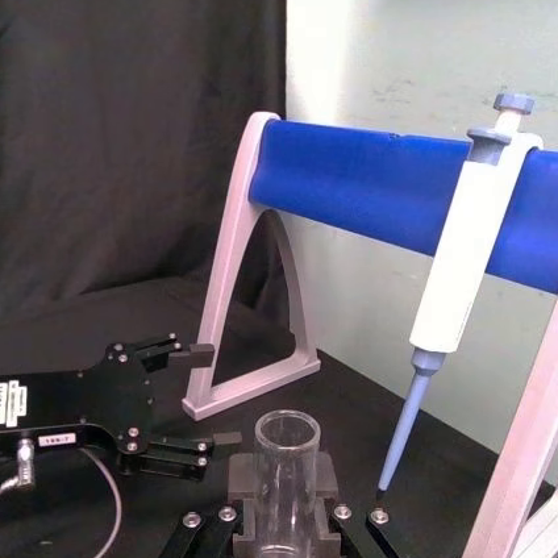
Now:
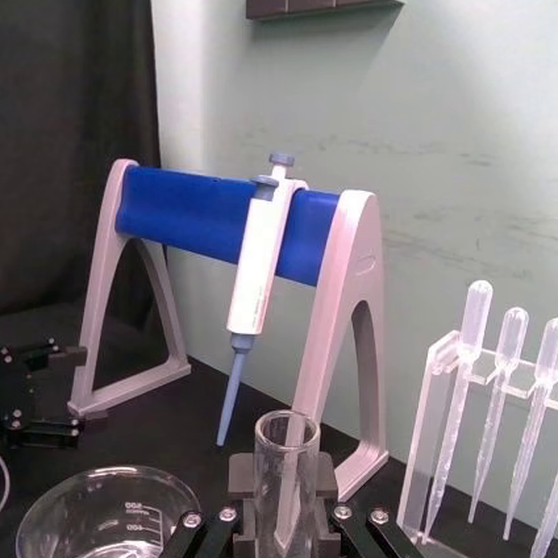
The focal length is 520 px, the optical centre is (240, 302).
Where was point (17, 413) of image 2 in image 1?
[134, 432]
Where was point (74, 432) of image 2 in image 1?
[201, 460]
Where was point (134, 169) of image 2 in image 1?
[277, 123]
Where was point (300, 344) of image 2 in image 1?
hidden
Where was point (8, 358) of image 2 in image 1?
[123, 357]
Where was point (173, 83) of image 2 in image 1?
[303, 30]
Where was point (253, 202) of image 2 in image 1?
[467, 166]
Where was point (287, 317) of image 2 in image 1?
hidden
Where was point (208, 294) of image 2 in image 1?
[328, 271]
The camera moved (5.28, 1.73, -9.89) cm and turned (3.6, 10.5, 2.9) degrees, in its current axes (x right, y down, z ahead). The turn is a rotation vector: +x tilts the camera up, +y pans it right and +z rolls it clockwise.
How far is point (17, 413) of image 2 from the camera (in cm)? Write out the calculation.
Same point in image 1: (134, 432)
Lens distortion: small
With the camera's turn undone = (134, 432) rotated by (-3.6, -10.5, -2.9) degrees = (35, 484)
Shift in y = 484 - 413 = 71 px
Pixels from centre = 484 - 302 = 182 px
Depth = (focal length * move down - pixels from centre * move ahead) / shift = (520 * 1.73 - 182 * (-9.89)) / 71 = (899.6 - (-1799.98)) / 71 = 2699.58 / 71 = 38.0 cm
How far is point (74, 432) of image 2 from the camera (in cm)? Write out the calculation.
Same point in image 1: (201, 460)
Lens distortion: small
With the camera's turn undone = (201, 460) rotated by (-3.6, -10.5, -2.9) degrees = (110, 506)
Shift in y = 506 - 432 = 74 px
Pixels from centre = 506 - 302 = 204 px
Depth = (focal length * move down - pixels from centre * move ahead) / shift = (520 * 1.73 - 204 * (-9.89)) / 74 = (899.6 - (-2017.56)) / 74 = 2917.16 / 74 = 39.4 cm
